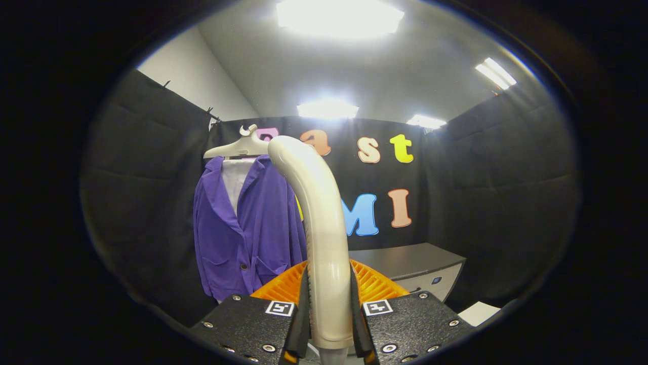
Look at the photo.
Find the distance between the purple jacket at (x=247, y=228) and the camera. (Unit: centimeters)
41.8 centimetres.
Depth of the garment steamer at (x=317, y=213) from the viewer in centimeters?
11.4 centimetres.
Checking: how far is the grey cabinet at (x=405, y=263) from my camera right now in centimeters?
49.7 centimetres.
